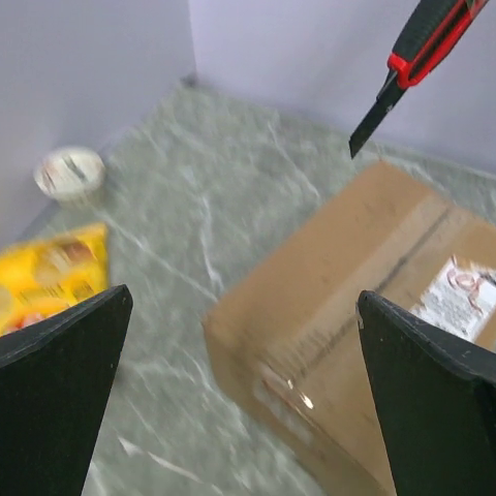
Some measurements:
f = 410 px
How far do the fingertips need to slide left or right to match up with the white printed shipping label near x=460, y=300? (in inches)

right 6.9

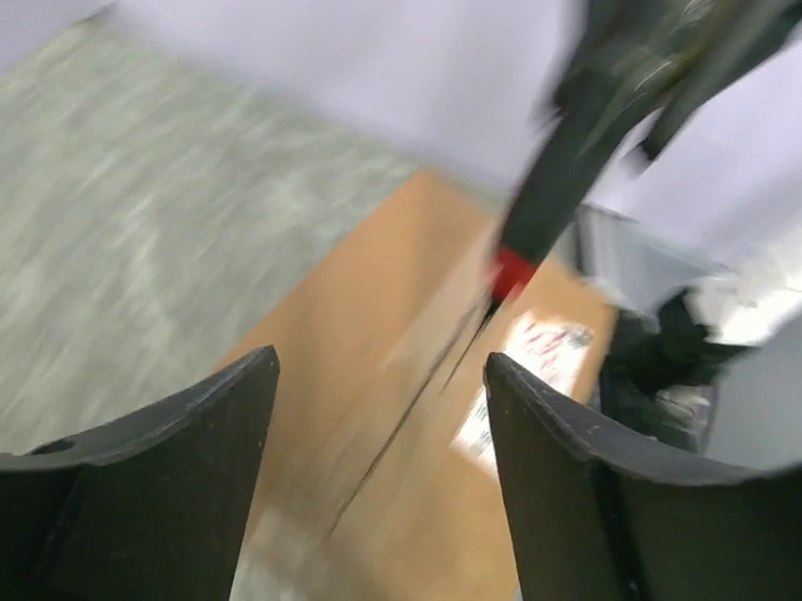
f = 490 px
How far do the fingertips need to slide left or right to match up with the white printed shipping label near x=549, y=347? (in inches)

right 4.1

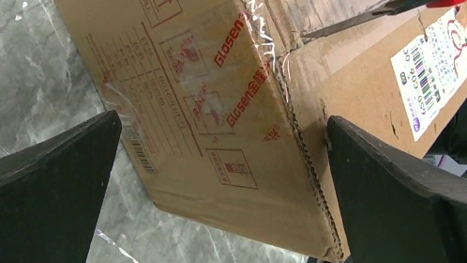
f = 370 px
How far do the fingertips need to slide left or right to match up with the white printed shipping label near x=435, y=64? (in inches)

right 5.2

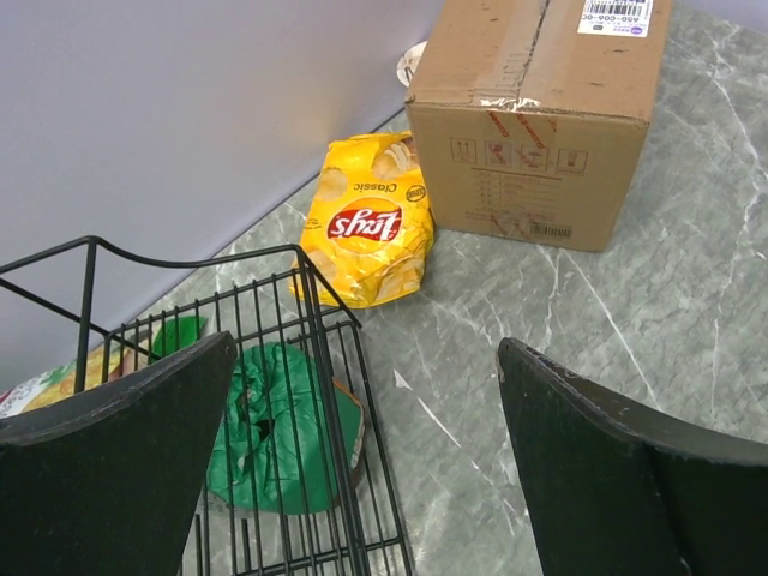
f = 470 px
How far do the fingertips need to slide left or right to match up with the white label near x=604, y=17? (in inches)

right 7.0

